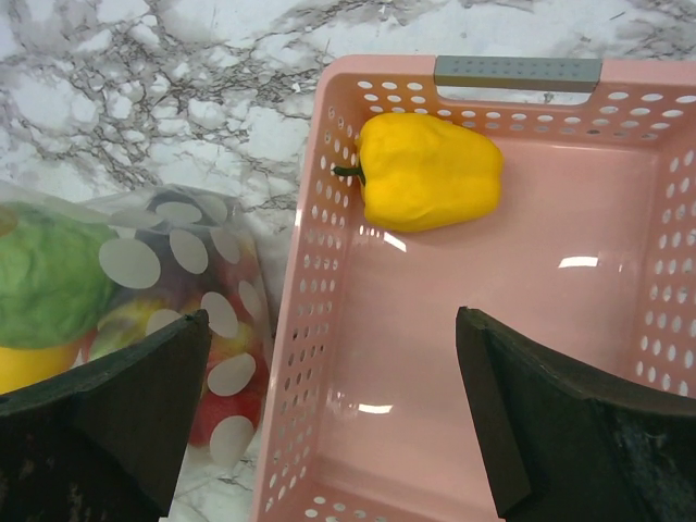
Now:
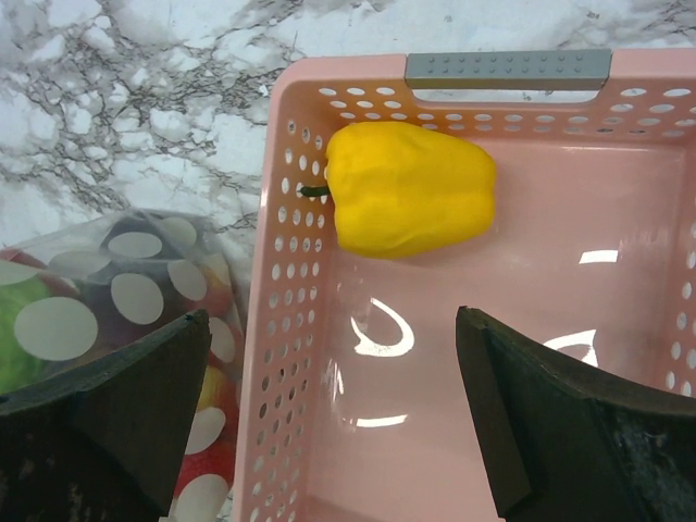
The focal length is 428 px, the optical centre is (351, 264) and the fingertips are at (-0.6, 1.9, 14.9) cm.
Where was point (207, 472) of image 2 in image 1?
[237, 414]
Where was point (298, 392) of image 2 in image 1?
[317, 354]
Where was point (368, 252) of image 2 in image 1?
[390, 223]
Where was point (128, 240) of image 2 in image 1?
[174, 207]
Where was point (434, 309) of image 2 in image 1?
[441, 286]
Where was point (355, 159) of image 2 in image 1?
[386, 141]
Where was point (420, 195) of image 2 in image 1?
[440, 175]
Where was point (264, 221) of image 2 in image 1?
[305, 191]
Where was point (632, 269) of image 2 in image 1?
[609, 262]
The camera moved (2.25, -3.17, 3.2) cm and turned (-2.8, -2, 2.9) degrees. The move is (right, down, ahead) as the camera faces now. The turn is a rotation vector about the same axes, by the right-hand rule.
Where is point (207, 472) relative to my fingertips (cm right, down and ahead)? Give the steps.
In image 1: (237, 414)
Lens distortion: small
With the camera's turn undone = (237, 414) rotated by (2.8, 2, -2.9) degrees = (262, 395)
Shift in y = 395 - 472 = -77 px
Pixels from centre = 395 - 264 = 131 px
Depth = (focal length · move down - pixels from centre · move ahead) / shift = (428 · (-3.17) - 131 · 3.2) / (-77) = (-1356.76 - 419.2) / (-77) = -1775.96 / (-77) = 23.1 cm
Right of the camera ≈ -7.9 cm
Down from the camera ≈ 11.4 cm
Offset = (right, down, depth) - fingertips = (-7.9, 11.4, 23.1) - (-0.6, 1.9, 14.9) = (-7.3, 9.5, 8.2) cm
Would closing now pinch that exact spot? no
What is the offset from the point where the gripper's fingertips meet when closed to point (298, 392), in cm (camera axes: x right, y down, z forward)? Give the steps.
In image 1: (317, 354)
Lens distortion: small
With the camera's turn undone = (317, 354) rotated by (2.8, 2, -2.9) degrees = (336, 333)
Shift in y = 333 - 392 = -59 px
Pixels from centre = 333 - 264 = 69 px
Depth = (focal length · move down - pixels from centre · move ahead) / shift = (428 · (-3.17) - 69 · 3.2) / (-59) = (-1356.76 - 220.8) / (-59) = -1577.56 / (-59) = 26.7 cm
Right of the camera = (x - centre x) · depth / focal length = (298 - 351) · 26.7 / 428 = -3.3 cm
Down from the camera = (y - centre y) · depth / focal length = (392 - 264) · 26.7 / 428 = 8.0 cm
Offset = (right, down, depth) - fingertips = (-3.3, 8.0, 26.7) - (-0.6, 1.9, 14.9) = (-2.7, 6.1, 11.8) cm
Would closing now pinch that exact spot? no
